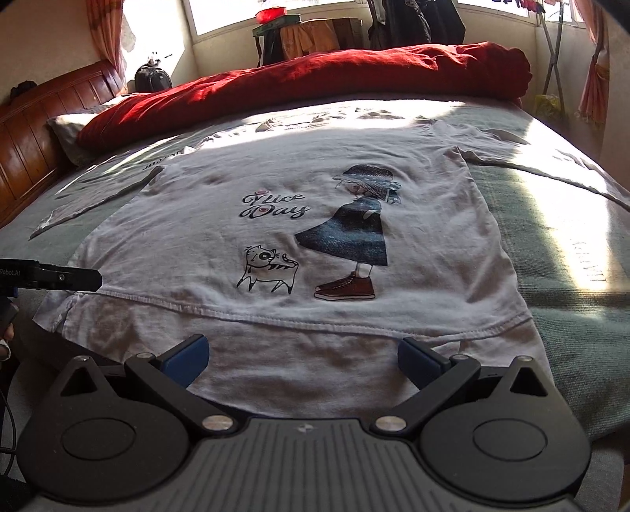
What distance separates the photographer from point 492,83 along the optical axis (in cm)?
59.1

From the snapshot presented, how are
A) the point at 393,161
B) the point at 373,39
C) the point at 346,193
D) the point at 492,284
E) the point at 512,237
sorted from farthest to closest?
1. the point at 373,39
2. the point at 393,161
3. the point at 346,193
4. the point at 512,237
5. the point at 492,284

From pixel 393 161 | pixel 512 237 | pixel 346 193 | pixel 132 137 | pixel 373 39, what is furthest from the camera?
pixel 373 39

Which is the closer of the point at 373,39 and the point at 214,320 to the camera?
the point at 214,320

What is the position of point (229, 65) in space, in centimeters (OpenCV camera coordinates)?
(-68.5, -187.9, 215.4)

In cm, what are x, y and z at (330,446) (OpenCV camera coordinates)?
(0.5, 3.5, 5.1)

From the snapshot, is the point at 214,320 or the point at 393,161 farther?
the point at 393,161

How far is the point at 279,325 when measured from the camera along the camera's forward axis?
7.01 inches

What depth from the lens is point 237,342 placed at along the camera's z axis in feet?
0.577

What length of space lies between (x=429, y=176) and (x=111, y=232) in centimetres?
39.0

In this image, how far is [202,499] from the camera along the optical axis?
3.5cm

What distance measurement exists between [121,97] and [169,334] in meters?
1.886

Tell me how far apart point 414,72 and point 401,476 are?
0.868 metres

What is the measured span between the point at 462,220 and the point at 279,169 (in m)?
0.213

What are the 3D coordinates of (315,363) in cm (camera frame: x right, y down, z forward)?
(0.6, 5.2, 15.9)

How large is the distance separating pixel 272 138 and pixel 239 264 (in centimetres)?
31.1

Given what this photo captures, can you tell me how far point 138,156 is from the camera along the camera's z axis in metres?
0.686

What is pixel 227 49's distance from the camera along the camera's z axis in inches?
80.91

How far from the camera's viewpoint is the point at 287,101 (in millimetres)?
746

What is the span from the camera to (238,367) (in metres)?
0.166

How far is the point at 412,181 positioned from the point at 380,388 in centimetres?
21.9

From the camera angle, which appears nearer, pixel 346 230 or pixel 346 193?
pixel 346 230

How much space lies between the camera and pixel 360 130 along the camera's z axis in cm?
40.9
